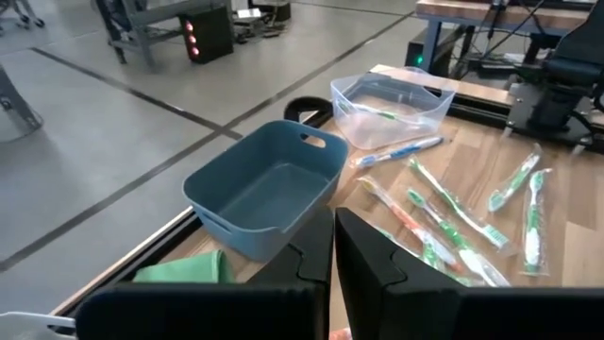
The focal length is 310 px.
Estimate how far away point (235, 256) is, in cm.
37.9
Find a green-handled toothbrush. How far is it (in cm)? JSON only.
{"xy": [487, 230], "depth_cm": 38.5}
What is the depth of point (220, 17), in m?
3.201
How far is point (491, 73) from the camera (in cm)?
235.7
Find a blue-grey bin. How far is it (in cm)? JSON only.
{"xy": [255, 193], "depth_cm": 45.9}
